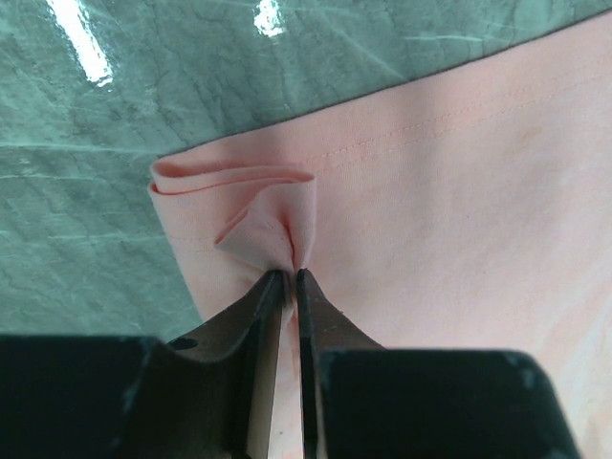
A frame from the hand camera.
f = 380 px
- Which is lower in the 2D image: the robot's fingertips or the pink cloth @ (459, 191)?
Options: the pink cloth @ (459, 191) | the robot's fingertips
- the robot's fingertips
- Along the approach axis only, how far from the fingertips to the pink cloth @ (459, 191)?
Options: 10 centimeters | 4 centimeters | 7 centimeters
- 4 centimeters
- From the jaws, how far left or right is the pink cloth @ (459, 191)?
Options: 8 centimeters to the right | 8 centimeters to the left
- 8 centimeters to the right
